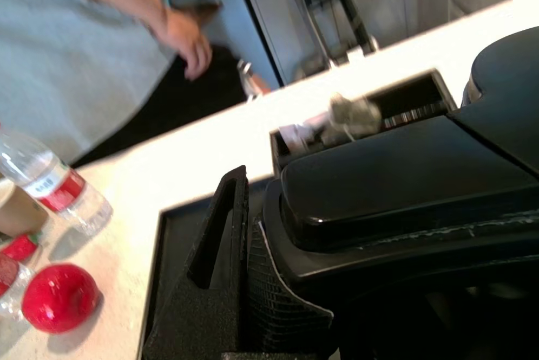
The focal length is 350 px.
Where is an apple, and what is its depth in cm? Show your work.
Location: (60, 297)
Opposite edges: (35, 274), (83, 322)
Size in pixels = sqrt((83 - 35)^2 + (322 - 274)^2) = 68 px
Actual size ≈ 7.7 cm
Distance from the camera = focal length * actual size / size in pixels = 350 * 7.7 / 68 = 39.6 cm
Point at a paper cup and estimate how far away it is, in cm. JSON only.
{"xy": [4, 209], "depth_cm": 52.1}
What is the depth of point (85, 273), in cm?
42.0
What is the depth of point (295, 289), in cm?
6.8
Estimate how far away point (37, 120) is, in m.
0.653
